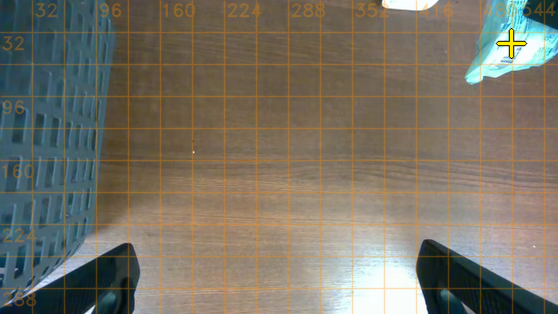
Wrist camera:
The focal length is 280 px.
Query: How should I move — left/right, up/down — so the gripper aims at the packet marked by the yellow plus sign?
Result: 0.202 m right and 0.054 m up in the tool frame.
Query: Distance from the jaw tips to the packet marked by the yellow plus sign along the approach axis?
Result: About 0.194 m, forward only.
